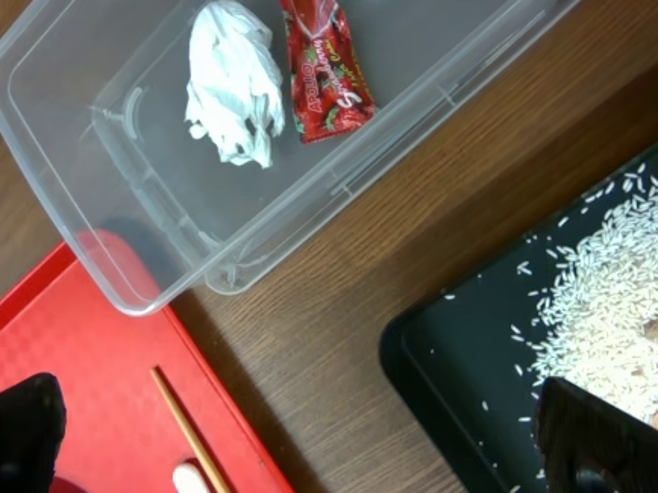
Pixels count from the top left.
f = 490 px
### In a frame centered on the white tissue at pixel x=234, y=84 with image x pointing right, is the x coordinate of the red wrapper positive or negative? Answer in JSON.
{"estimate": "positive"}

### If a tool must reach the white tissue from the side not facing the red wrapper, is that left or right, from the camera's view? Answer in JSON.
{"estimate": "left"}

